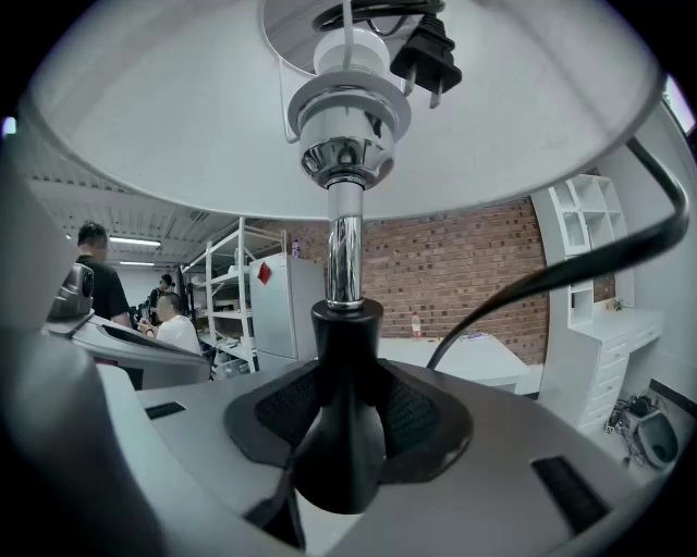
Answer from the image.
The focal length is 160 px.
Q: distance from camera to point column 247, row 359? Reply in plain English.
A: The distance between the lens and point column 247, row 359 is 1.327 m.
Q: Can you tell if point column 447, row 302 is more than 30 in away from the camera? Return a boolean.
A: True
